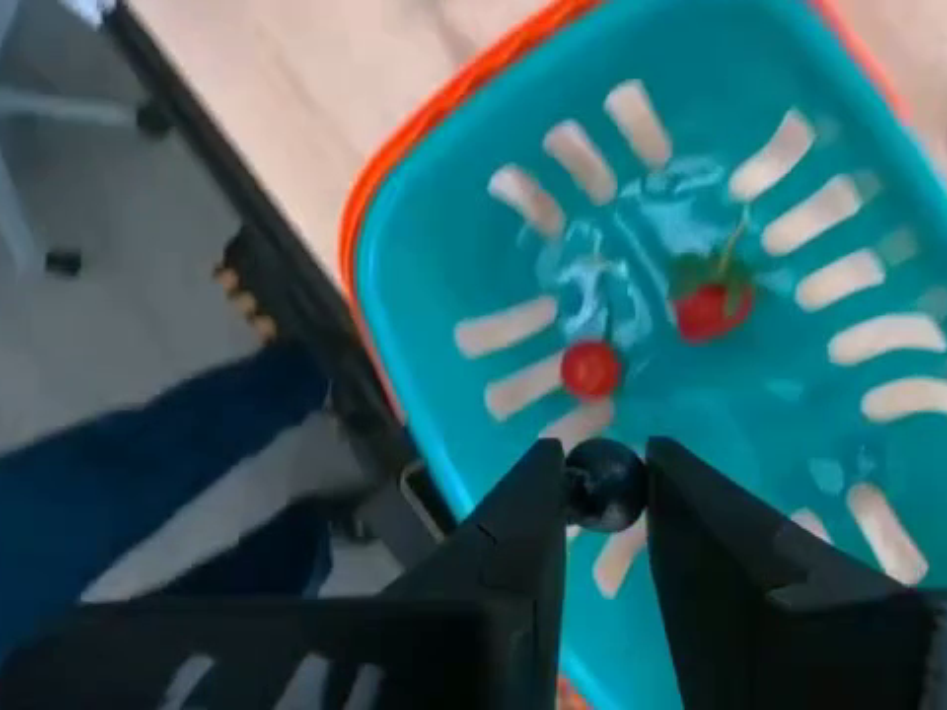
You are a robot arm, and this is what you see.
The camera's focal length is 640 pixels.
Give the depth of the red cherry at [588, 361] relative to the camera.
26.9 centimeters

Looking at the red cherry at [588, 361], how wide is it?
2.5 centimeters

